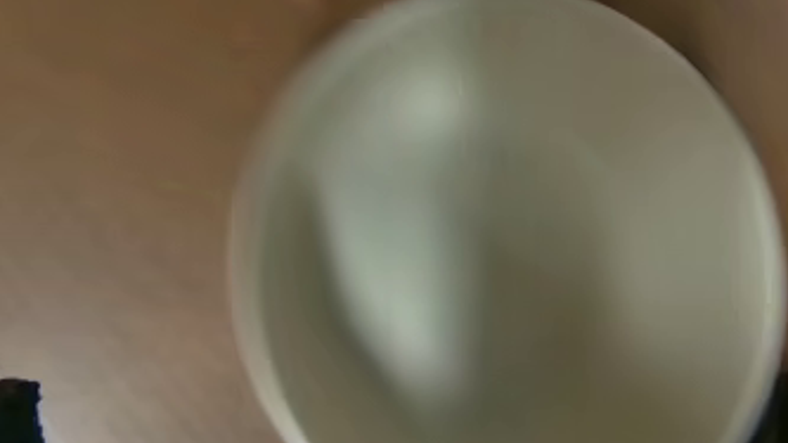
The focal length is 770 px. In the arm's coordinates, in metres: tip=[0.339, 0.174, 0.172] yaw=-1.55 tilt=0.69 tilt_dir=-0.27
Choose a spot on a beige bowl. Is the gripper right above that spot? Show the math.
Beige bowl: at (512, 283)
Going straight down, the gripper lands at: (280, 351)
Error right in the picture ~ 0.092 m
Error up in the picture ~ 0.021 m
Picture right, in the arm's axes = (cos(yaw), sin(yaw)) = (cos(-1.55), sin(-1.55)) = (0.021, -1.000)
Picture up, in the arm's axes = (-sin(yaw), cos(yaw)) = (1.000, 0.021)
Move = error right * picture right + error up * picture up = 0.092 * (0.021, -1.000) + 0.021 * (1.000, 0.021) = (0.023, -0.092) m
New position = tip + move = (0.339, 0.174) + (0.023, -0.092) = (0.362, 0.082) m
Distance to move = sqrt(0.023**2 + (-0.092)**2) = 0.095 m
Lined up (within 0.02 m)? 0.095 >= 0.02, so no
